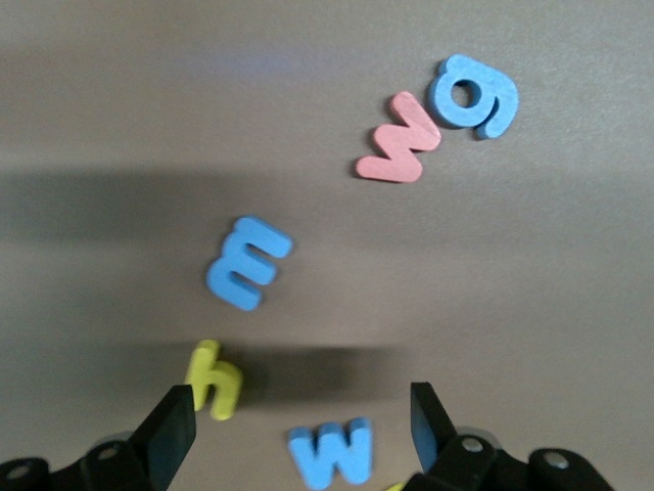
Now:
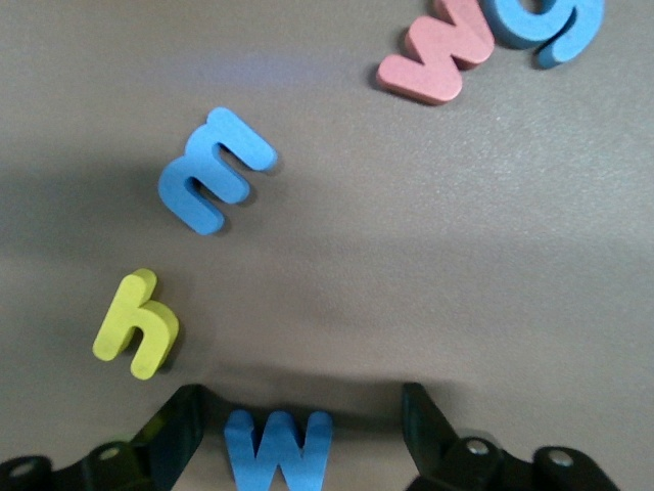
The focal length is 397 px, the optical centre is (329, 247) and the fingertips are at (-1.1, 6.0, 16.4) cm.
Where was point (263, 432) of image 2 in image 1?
[318, 438]
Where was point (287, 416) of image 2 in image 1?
[334, 424]
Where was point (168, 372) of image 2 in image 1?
[241, 410]
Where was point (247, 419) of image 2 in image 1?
[306, 430]
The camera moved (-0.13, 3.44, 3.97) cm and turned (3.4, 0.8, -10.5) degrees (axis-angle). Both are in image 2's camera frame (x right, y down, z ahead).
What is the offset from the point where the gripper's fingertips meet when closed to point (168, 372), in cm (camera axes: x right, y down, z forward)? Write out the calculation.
In image 1: (241, 410)
Lens distortion: small
With the camera's turn undone = (241, 410) rotated by (-3.4, -0.8, 10.5) degrees = (202, 419)
Parallax in y = 419 - 372 = 47 px
Pixels from centre = 419 - 247 = 172 px
Depth = (focal length * move down - pixels from centre * move ahead) / parallax = (397 * 3.44 - 172 * 3.97) / 47 = (1365.68 - 682.84) / 47 = 682.84 / 47 = 14.5 cm
Right of the camera = (x - centre x) * depth / focal length = (168 - 329) * 14.5 / 397 = -5.9 cm
Down from the camera = (y - centre y) * depth / focal length = (372 - 247) * 14.5 / 397 = 4.6 cm
Offset = (right, down, depth) - fingertips = (-5.9, 4.6, 14.5) - (-1.1, 6.0, 16.4) = (-4.8, -1.4, -1.9) cm
Would the fingertips close on that exact spot? maybe
